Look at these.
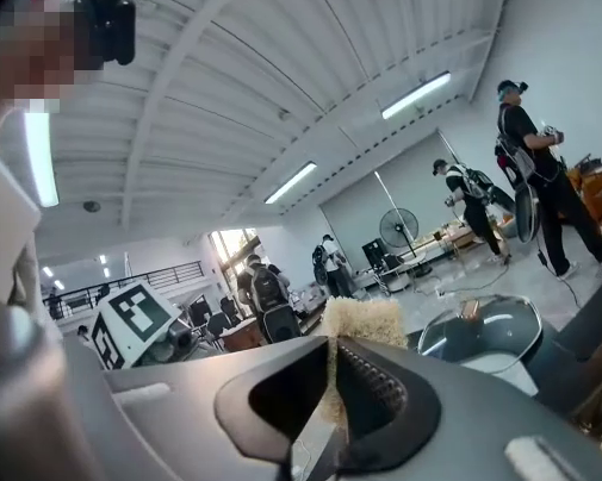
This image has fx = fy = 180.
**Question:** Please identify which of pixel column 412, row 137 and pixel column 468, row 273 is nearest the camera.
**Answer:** Pixel column 468, row 273.

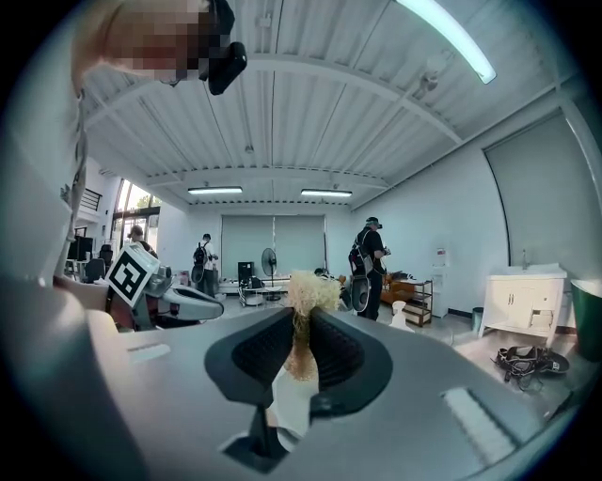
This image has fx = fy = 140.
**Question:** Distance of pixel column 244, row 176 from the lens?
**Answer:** 2.35 meters.

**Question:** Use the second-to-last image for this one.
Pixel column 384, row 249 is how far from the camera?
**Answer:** 3.38 meters.

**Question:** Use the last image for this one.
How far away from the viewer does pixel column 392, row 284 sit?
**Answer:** 2.22 meters.

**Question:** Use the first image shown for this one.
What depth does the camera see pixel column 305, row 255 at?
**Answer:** 4.89 meters.

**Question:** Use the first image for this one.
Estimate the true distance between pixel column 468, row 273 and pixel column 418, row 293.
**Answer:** 0.78 meters.

